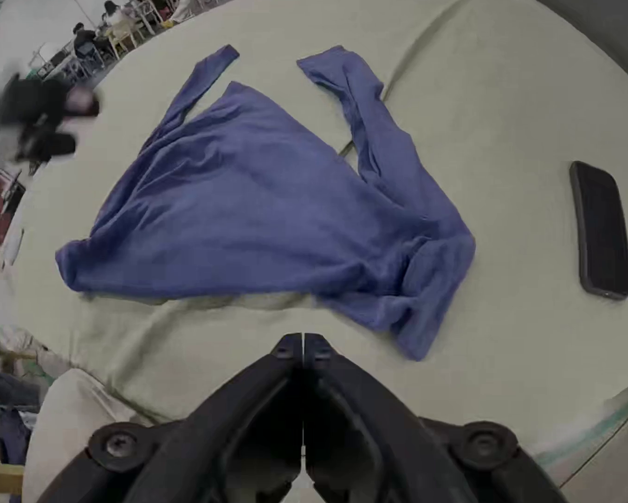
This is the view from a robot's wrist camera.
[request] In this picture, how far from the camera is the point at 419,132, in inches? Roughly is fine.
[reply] 10 in
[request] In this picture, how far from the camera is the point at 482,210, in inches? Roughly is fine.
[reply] 9 in
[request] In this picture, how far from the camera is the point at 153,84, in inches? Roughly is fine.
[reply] 21 in
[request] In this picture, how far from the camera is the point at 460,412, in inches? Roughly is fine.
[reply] 6 in
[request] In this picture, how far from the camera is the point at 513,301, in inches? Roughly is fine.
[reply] 7 in
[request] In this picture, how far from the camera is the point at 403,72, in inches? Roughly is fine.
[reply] 12 in
